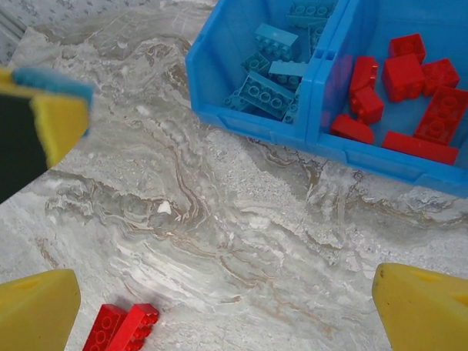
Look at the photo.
Depth to the light blue lego at (277, 42), please. (in centimeters) Number only. 41.1
Depth to the light blue plastic brick at (306, 12), please. (in centimeters) Number only. 42.5
In the wrist camera image, does the gripper need to move up or down to point straight at the light blue plastic brick at (306, 12)? up
